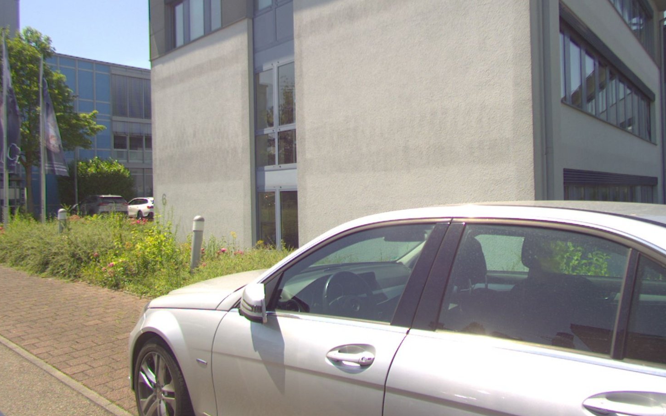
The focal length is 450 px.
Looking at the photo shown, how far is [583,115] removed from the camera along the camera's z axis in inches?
372

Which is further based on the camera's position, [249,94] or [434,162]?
[249,94]

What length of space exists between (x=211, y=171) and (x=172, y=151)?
8.08 ft

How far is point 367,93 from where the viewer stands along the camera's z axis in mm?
9576

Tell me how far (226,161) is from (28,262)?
534 cm

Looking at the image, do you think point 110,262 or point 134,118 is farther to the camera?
point 134,118

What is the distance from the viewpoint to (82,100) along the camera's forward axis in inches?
1363

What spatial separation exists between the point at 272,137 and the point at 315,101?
8.18 feet

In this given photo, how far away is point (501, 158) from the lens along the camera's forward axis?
7644 millimetres

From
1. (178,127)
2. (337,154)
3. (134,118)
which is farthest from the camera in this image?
(134,118)

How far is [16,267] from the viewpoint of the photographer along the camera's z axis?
981 cm

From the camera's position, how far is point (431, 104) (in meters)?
8.52

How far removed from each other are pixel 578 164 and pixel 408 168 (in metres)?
3.43

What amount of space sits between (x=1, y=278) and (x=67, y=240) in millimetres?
1182

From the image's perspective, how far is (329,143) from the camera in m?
10.3

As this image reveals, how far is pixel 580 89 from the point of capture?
10.0 m

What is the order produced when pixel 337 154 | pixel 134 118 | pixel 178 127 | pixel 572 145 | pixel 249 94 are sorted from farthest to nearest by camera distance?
pixel 134 118
pixel 178 127
pixel 249 94
pixel 337 154
pixel 572 145

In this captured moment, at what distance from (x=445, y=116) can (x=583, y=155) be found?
333cm

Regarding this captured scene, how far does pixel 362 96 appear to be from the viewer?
9631mm

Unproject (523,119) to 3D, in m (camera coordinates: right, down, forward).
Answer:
(3.13, -1.41, 7.34)

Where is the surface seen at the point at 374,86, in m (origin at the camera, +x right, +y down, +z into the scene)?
(0.86, -2.47, 9.37)

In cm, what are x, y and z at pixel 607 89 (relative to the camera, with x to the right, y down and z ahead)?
(741, -311, 1191)

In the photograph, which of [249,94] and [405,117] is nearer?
[405,117]
